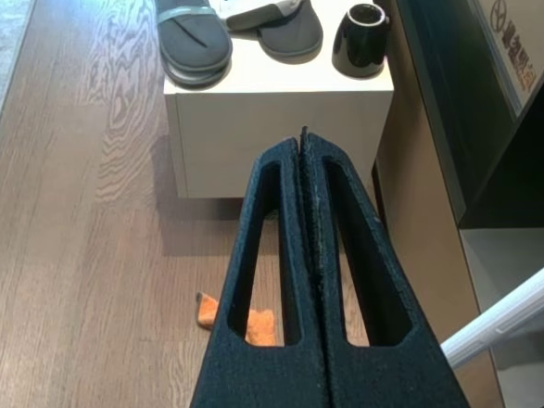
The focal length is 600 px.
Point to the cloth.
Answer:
(210, 312)

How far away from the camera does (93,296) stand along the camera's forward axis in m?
1.181

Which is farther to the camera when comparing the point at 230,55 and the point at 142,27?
the point at 142,27

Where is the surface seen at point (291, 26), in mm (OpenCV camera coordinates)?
(32, -305, 1012)

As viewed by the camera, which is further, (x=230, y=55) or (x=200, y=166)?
(x=200, y=166)

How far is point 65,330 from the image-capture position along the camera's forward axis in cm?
113.6

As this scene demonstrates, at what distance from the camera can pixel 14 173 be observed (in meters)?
1.338

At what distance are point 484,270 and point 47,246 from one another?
867 mm

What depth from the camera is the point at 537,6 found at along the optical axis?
0.645m

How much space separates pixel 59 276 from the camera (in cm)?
120.1

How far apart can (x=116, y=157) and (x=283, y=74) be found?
55.9cm

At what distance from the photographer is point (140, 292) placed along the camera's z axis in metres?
1.188

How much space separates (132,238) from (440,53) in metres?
0.716

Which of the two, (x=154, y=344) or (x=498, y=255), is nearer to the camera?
(x=498, y=255)

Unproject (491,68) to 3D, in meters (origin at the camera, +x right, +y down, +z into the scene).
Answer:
(0.273, -0.170, 0.745)

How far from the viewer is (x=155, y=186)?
133.6 cm

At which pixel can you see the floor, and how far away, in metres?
(65,263), 1.218 metres

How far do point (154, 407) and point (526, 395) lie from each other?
0.627 meters

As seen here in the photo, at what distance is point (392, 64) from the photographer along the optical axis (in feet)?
3.851
